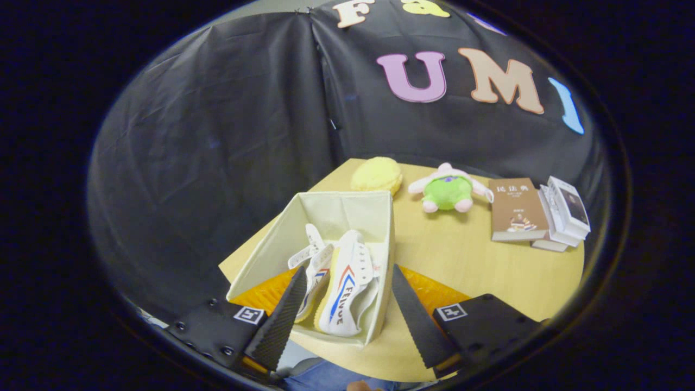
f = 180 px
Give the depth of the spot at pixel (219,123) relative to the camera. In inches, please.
approximately 18.1 inches
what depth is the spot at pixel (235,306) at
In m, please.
approximately 0.067 meters
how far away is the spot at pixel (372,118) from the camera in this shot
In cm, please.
approximately 84.4 centimeters
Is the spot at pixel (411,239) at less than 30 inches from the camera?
yep
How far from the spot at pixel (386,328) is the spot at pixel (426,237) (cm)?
approximately 26.3 centimeters
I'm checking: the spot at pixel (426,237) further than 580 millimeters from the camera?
nope
